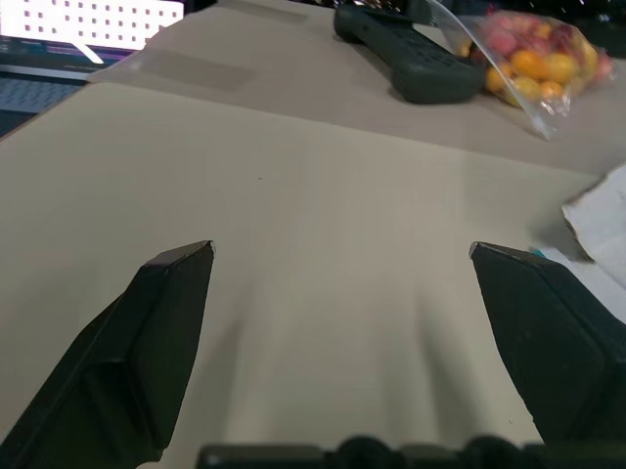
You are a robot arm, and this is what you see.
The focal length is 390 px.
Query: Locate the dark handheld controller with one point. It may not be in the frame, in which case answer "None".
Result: (410,55)
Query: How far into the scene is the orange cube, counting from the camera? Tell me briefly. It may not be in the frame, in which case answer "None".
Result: None
